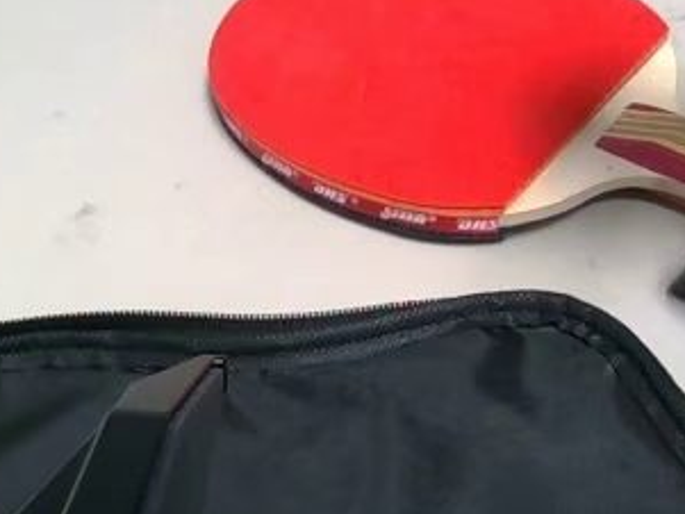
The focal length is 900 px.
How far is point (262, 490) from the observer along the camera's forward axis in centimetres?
21.6

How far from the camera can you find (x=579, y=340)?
254mm

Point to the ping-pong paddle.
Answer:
(438,73)

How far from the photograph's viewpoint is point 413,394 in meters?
0.238

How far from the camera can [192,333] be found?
0.250 m

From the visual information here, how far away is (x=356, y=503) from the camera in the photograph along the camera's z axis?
0.213 metres

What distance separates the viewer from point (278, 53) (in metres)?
0.355

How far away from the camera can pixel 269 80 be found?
1.124ft
